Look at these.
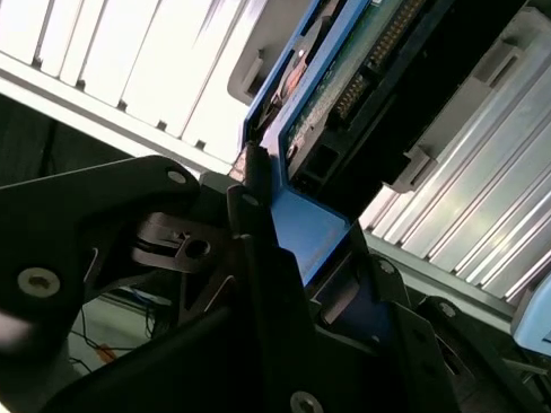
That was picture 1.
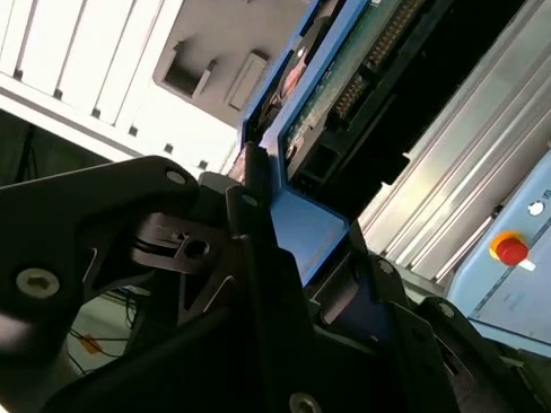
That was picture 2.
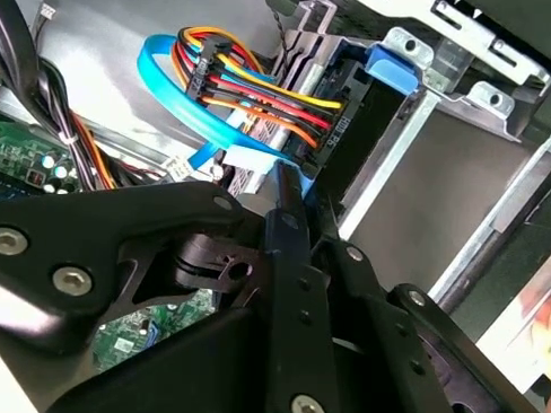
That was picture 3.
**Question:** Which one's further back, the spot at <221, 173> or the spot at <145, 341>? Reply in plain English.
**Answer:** In terms of distance to the camera, between the spot at <221, 173> and the spot at <145, 341> the larger belongs to the spot at <145, 341>.

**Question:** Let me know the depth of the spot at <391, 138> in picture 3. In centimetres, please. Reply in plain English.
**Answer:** The camera depth at the spot at <391, 138> in picture 3 is 16.2 cm.

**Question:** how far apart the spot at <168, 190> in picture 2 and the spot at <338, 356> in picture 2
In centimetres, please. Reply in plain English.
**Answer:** Measured in 3D, the distance from the spot at <168, 190> in picture 2 to the spot at <338, 356> in picture 2 is 5.2 cm.

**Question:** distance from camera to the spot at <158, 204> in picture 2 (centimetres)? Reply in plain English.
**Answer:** The spot at <158, 204> in picture 2 is at a depth of 10.0 cm.

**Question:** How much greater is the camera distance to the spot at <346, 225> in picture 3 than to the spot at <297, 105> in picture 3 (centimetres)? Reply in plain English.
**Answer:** The spot at <346, 225> in picture 3 sits deeper in the scene than the spot at <297, 105> in picture 3, by 2.4 cm.

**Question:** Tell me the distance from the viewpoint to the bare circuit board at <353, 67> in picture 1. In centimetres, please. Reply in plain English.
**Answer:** The z-distance from the camera to the bare circuit board at <353, 67> in picture 1 is 13.1 cm.

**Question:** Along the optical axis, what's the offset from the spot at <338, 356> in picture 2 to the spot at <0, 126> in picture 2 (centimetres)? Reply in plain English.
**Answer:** Subtracting the depth of the spot at <338, 356> in picture 2 from that of the spot at <0, 126> in picture 2 gives 119.4 cm.

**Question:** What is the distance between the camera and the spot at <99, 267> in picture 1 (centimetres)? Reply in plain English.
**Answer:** The spot at <99, 267> in picture 1 appears at a camera distance of 9.5 cm.

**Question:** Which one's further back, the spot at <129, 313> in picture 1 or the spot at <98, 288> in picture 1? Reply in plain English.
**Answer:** From the camera's viewpoint, the farther of the spot at <129, 313> in picture 1 and the spot at <98, 288> in picture 1 is the spot at <129, 313> in picture 1.

